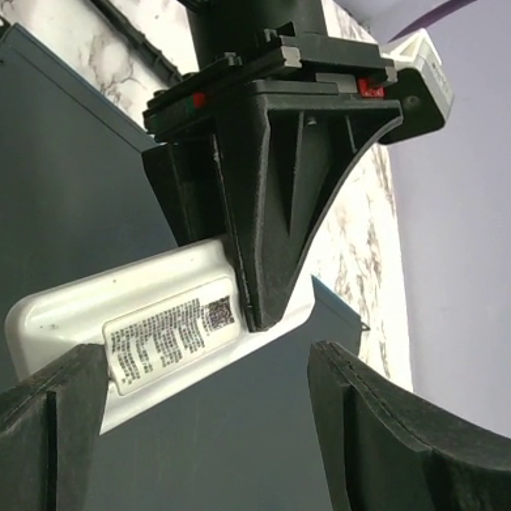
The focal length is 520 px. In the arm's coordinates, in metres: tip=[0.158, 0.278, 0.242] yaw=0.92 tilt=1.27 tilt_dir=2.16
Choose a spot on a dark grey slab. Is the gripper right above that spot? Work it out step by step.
Dark grey slab: at (29, 197)
Going straight down, the gripper lands at: (152, 359)
Error right in the picture: about 0.025 m, ignoring height (the point only appears left of the landing spot because of the viewpoint)
Error up in the picture: about 0.116 m
Picture right, in the arm's axes = (cos(yaw), sin(yaw)) = (cos(0.92), sin(0.92)) = (0.606, 0.796)
Picture up, in the arm's axes = (-sin(yaw), cos(yaw)) = (-0.796, 0.606)
Move = error right * picture right + error up * picture up = 0.025 * (0.606, 0.796) + 0.116 * (-0.796, 0.606) = (-0.077, 0.090) m
Goal = tip + move = (0.158, 0.278) + (-0.077, 0.090) = (0.081, 0.368) m
Distance to move = sqrt((-0.077)^2 + 0.090^2) = 0.118 m
Lined up (within 0.02 m)? 0.118 >= 0.02, so no
